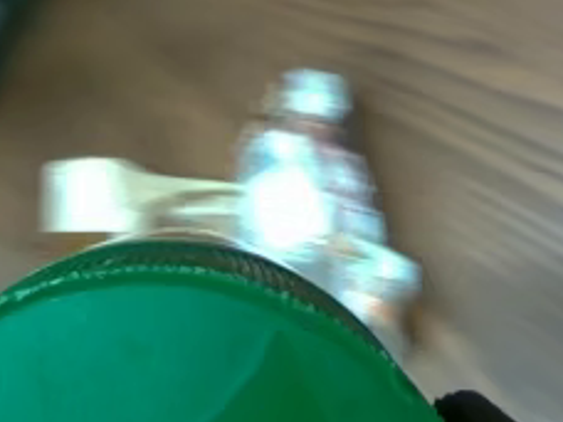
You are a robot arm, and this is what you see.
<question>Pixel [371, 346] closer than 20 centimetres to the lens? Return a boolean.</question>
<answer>true</answer>
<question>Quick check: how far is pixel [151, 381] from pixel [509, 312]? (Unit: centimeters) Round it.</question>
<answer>33</answer>
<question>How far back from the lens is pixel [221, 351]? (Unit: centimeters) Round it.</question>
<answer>7</answer>
